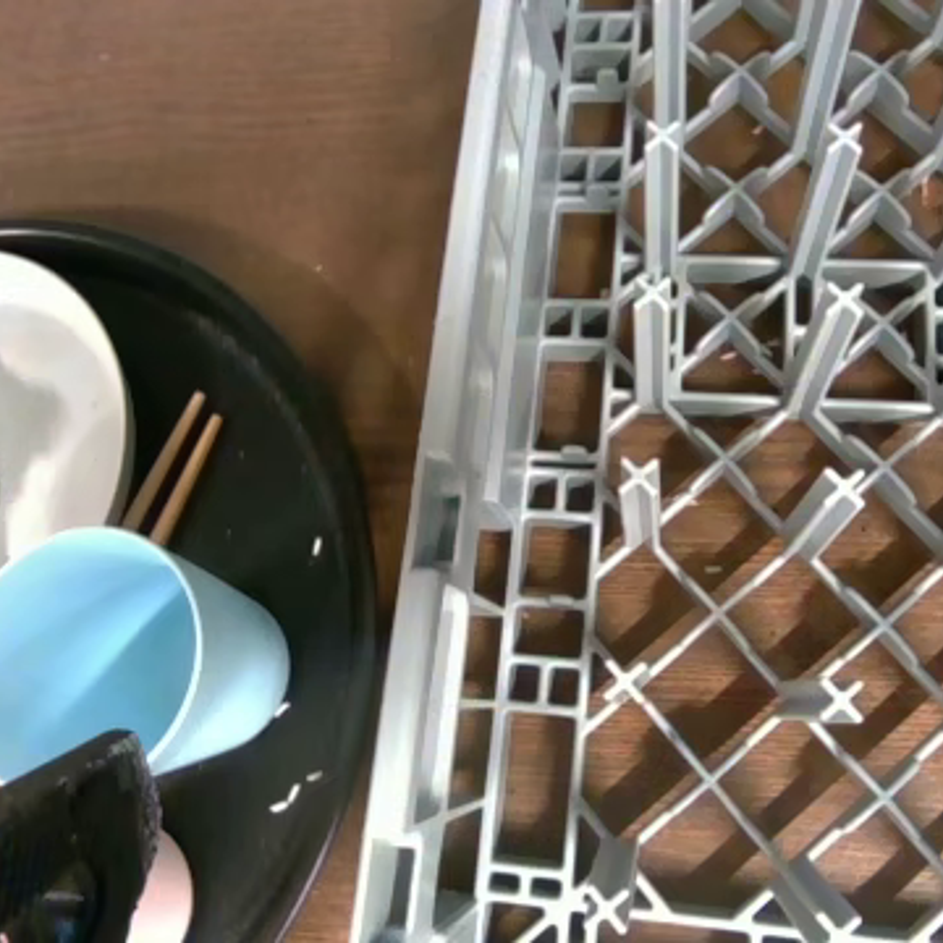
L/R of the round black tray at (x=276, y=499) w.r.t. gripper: Left.
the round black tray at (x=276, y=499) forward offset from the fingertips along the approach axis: 231 millimetres.
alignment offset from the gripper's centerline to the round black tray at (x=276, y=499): Left 111 millimetres and down 80 millimetres.
